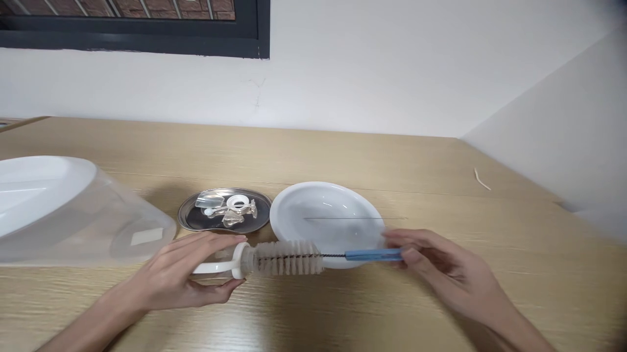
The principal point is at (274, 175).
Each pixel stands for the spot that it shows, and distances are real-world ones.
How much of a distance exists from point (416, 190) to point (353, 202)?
24.8 cm

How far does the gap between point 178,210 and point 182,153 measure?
292 millimetres

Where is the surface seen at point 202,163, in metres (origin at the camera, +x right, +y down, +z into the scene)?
(-0.226, -0.051, 0.479)

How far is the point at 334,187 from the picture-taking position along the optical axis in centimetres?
30.9

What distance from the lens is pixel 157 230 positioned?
0.974 feet

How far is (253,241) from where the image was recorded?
0.963 ft

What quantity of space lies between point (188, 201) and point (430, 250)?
0.420 metres

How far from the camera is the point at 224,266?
0.176m

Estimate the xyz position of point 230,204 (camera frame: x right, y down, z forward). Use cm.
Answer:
(-9.9, 8.7, 34.5)

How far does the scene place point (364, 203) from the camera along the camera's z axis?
0.298m

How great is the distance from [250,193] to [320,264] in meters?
0.219

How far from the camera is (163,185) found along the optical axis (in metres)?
0.394

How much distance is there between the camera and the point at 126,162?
49.6 cm

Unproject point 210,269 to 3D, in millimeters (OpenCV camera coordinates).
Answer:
(-72, 141, 171)

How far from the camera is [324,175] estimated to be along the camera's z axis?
436 mm

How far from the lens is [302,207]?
0.304 metres

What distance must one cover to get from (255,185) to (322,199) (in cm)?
18.2
